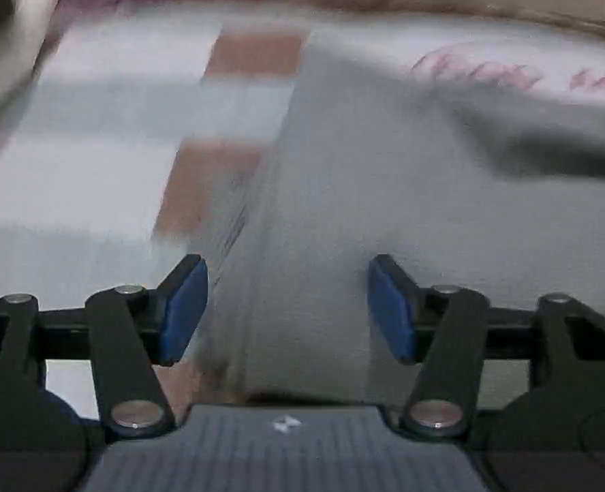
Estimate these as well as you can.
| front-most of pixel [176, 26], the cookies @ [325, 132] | Cookies not found. |
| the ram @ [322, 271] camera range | Not visible. |
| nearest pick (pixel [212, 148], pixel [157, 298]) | Pixel [157, 298]. |
